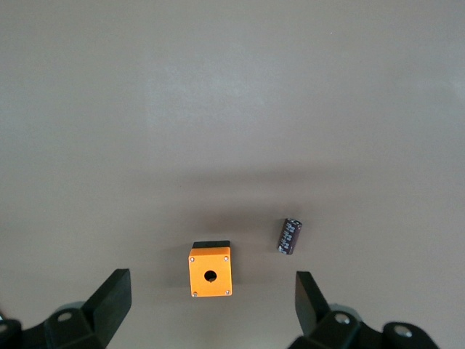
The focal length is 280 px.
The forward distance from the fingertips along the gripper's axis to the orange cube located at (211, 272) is 336 mm.
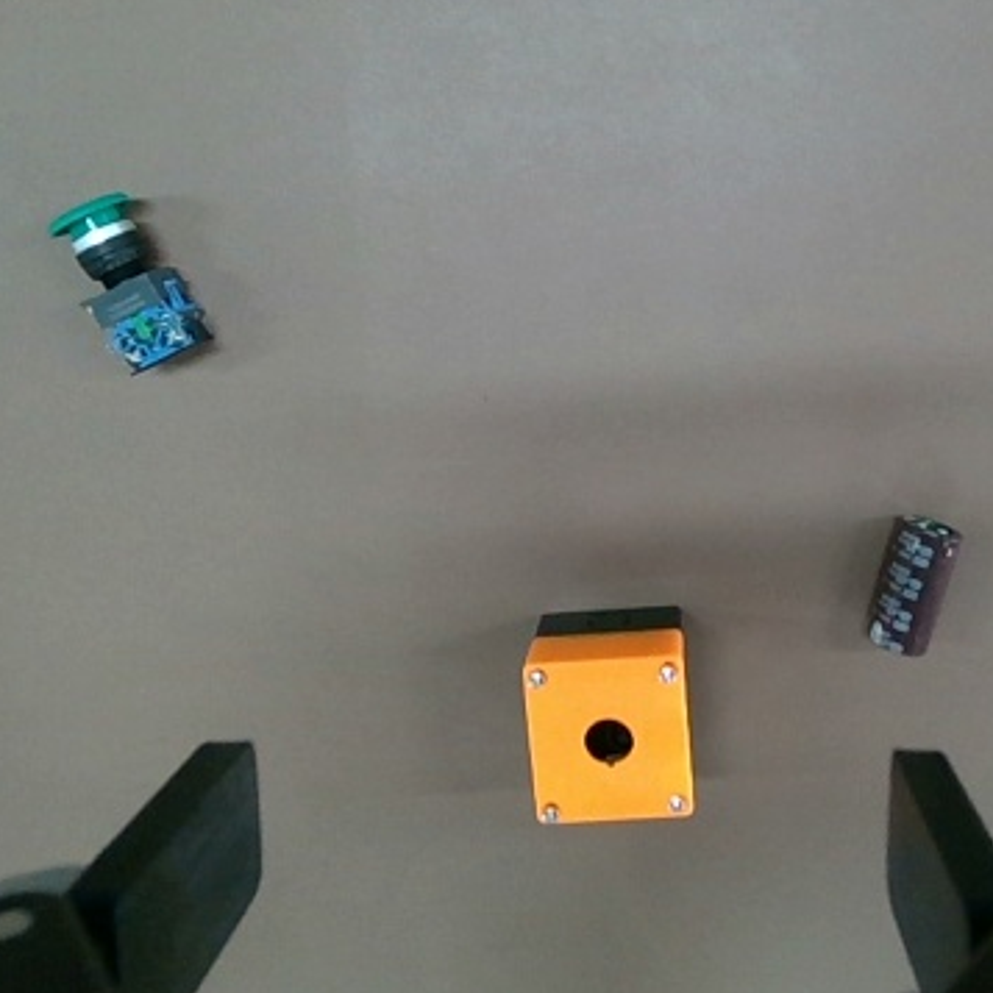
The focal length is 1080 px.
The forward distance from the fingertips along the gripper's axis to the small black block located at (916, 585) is 344 mm.
